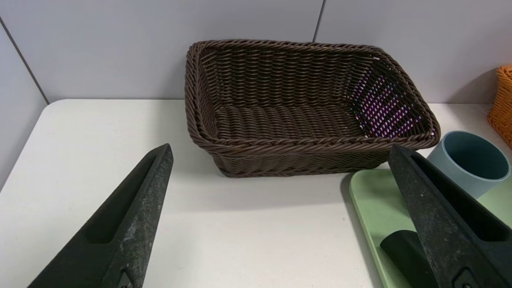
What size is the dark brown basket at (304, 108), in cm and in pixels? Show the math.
Real size ≈ 29.6 cm
Edges: (186, 108), (428, 108)
Size in the image = 428 − 186 = 242 px
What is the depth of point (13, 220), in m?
0.321
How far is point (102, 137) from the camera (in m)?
0.409
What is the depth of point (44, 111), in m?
0.430
